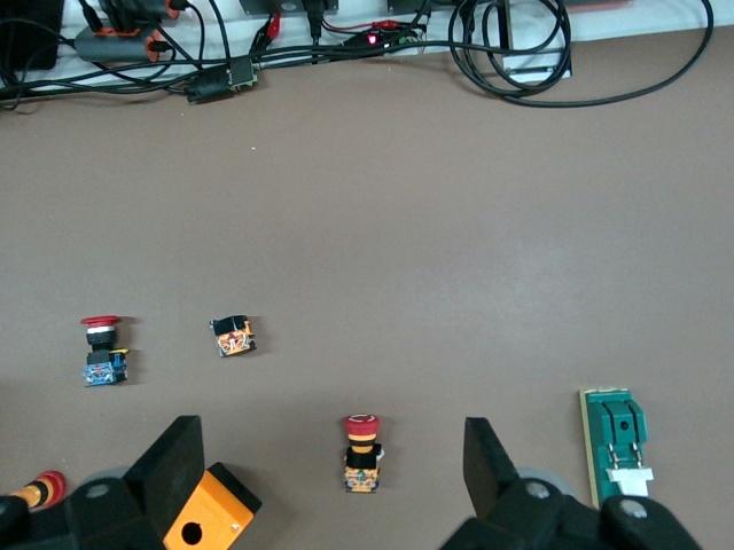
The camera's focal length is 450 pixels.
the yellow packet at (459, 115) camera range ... No yellow packet in this image.
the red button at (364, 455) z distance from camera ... 46cm.
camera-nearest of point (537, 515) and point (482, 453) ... Point (537, 515).
